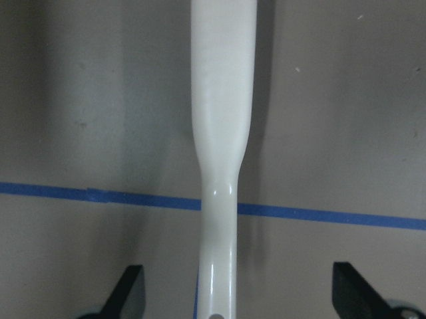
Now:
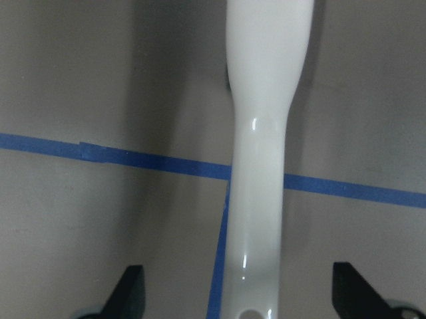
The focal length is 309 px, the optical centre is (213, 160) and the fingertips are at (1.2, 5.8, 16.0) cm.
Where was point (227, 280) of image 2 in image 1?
[200, 291]
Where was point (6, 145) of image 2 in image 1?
[29, 193]
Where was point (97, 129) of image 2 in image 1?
[100, 177]
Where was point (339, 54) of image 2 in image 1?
[283, 113]
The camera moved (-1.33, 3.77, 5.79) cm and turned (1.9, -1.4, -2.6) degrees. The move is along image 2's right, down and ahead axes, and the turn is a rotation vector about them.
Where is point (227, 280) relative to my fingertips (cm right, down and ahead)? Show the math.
Match in image 1: (200, 291)
Lens distortion: small
Without the rotation = (200, 291) rotated by (-1.9, 1.4, 2.6) degrees = (201, 303)
Disparity in x = 201 - 227 = -26 px
Pixels from centre = 201 - 213 = -12 px
Depth = (focal length · move right - pixels from centre · move ahead) / disparity = (309 · (-1.33) - (-12) · 5.79) / (-26) = (-410.97 - (-69.48)) / (-26) = -341.49 / (-26) = 13.1 cm
Right of the camera = (x - centre x) · depth / focal length = (227 - 213) · 13.1 / 309 = 0.6 cm
Down from the camera = (y - centre y) · depth / focal length = (280 - 160) · 13.1 / 309 = 5.1 cm
Offset = (right, down, depth) - fingertips = (0.6, 5.1, 13.1) - (1.2, 5.8, 16.0) = (-0.6, -0.7, -2.9) cm
Between the fingers? maybe
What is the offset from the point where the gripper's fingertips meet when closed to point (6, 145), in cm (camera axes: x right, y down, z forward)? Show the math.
Match in image 1: (29, 193)
Lens distortion: small
Without the rotation = (29, 193) rotated by (-1.9, 1.4, 2.6) degrees = (37, 195)
Disparity in y = 195 - 145 = 50 px
Pixels from centre = 195 - 160 = 35 px
Depth = (focal length · move down - pixels from centre · move ahead) / disparity = (309 · 3.77 - 35 · 5.79) / 50 = (1164.93 - 202.65) / 50 = 962.28 / 50 = 19.2 cm
Right of the camera = (x - centre x) · depth / focal length = (6 - 213) · 19.2 / 309 = -12.9 cm
Down from the camera = (y - centre y) · depth / focal length = (145 - 160) · 19.2 / 309 = -0.9 cm
Offset = (right, down, depth) - fingertips = (-12.9, -0.9, 19.2) - (1.2, 5.8, 16.0) = (-14.1, -6.7, 3.2) cm
Between the fingers? no
